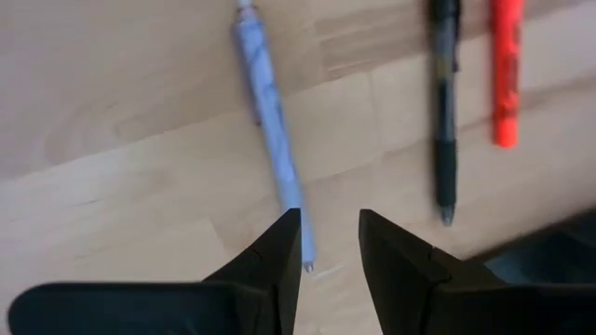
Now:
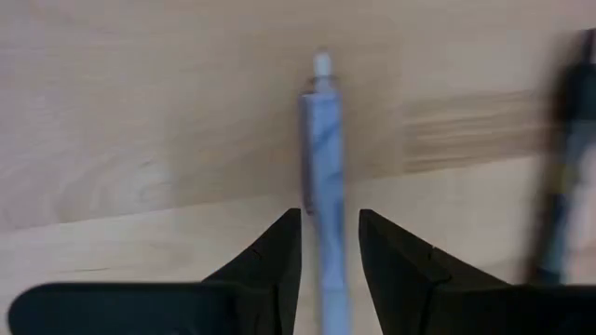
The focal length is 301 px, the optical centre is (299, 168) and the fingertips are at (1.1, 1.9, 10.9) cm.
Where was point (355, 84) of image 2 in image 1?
[273, 9]
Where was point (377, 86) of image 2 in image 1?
[291, 9]
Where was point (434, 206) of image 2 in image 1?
[354, 106]
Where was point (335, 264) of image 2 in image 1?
[285, 162]
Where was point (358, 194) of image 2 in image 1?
[293, 103]
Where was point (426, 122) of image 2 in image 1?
[335, 35]
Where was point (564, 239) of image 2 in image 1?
[454, 114]
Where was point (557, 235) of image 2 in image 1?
[446, 112]
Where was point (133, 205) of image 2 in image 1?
[111, 141]
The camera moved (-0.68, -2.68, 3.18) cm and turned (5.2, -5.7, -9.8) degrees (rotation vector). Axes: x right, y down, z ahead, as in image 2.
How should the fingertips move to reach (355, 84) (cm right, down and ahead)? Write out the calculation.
Same point in image 1: (273, 9)
Lens distortion: small
Without the rotation = (273, 9) rotated by (-5.2, 5.7, 9.8) degrees = (327, 43)
Shift in y = 43 − 84 = -41 px
Pixels from centre = 43 − 168 = -125 px
Depth = (focal length × move down − pixels from centre × move ahead) / shift = (301 × (-2.68) − (-125) × 3.18) / (-41) = (-806.68 − (-397.5)) / (-41) = -409.18 / (-41) = 10.0 cm
Right of the camera = (x − centre x) × depth / focal length = (355 − 299) × 10.0 / 301 = 1.9 cm
Down from the camera = (y − centre y) × depth / focal length = (84 − 168) × 10.0 / 301 = -2.8 cm
From the fingertips = (right, down, depth) − fingertips = (1.9, -2.8, 10.0) − (1.1, 1.9, 10.9) = (0.8, -4.7, -0.9) cm
Between the fingers? no
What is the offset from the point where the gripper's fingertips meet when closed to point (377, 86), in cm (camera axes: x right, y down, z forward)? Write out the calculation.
Same point in image 1: (291, 9)
Lens distortion: small
Without the rotation = (291, 9) rotated by (-5.2, 5.7, 9.8) degrees = (345, 45)
Shift in y = 45 − 86 = -41 px
Pixels from centre = 45 − 168 = -123 px
Depth = (focal length × move down − pixels from centre × move ahead) / shift = (301 × (-2.68) − (-123) × 3.18) / (-41) = (-806.68 − (-391.14)) / (-41) = -415.54 / (-41) = 10.1 cm
Right of the camera = (x − centre x) × depth / focal length = (377 − 299) × 10.1 / 301 = 2.6 cm
Down from the camera = (y − centre y) × depth / focal length = (86 − 168) × 10.1 / 301 = -2.8 cm
From the fingertips = (right, down, depth) − fingertips = (2.6, -2.8, 10.1) − (1.1, 1.9, 10.9) = (1.5, -4.7, -0.8) cm
Between the fingers? no
